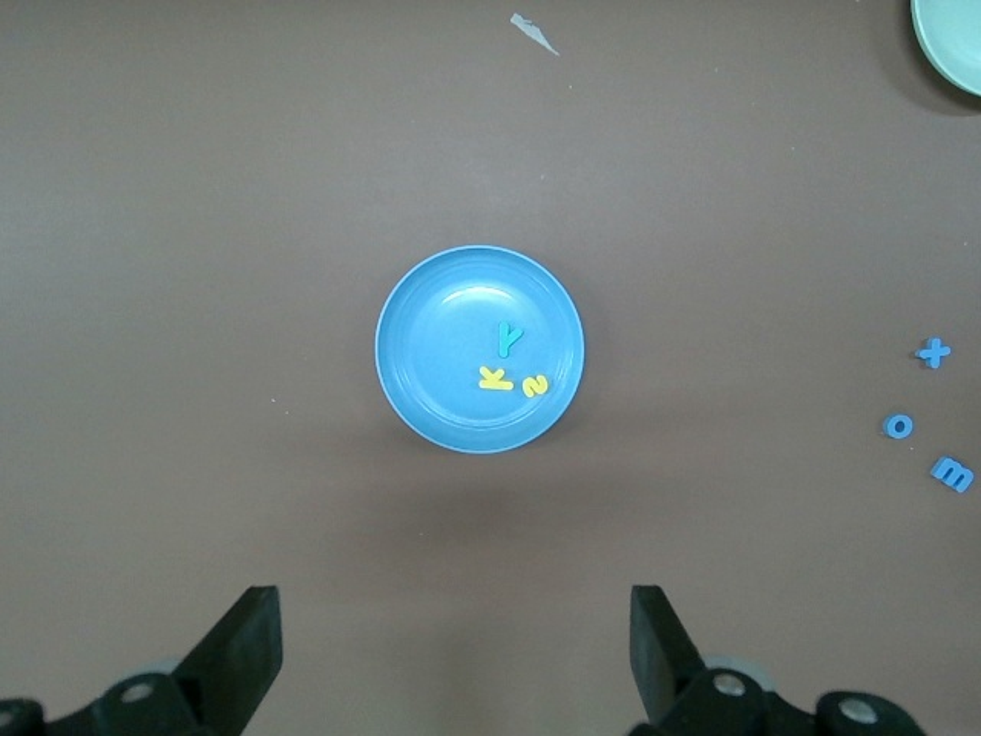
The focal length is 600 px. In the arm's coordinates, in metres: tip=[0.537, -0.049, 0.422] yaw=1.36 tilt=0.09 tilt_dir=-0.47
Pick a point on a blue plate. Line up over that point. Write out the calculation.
Blue plate: at (446, 322)
Going straight down, the gripper lands at: (495, 362)
Error right in the image: about -0.046 m
Error up in the image: about 0.039 m
Image right, in the arm's axes = (cos(yaw), sin(yaw)) = (cos(1.36), sin(1.36)) = (0.209, 0.978)
Image up, in the arm's axes = (-sin(yaw), cos(yaw)) = (-0.978, 0.209)
Move = error right * image right + error up * image up = -0.046 * (0.209, 0.978) + 0.039 * (-0.978, 0.209) = (-0.048, -0.037) m
Goal = tip + move = (0.537, -0.049) + (-0.048, -0.037) = (0.489, -0.086) m
Length of the move = sqrt((-0.048)^2 + (-0.037)^2) = 0.061 m
Already lined up (within 0.02 m)? 0.061 >= 0.02, so no
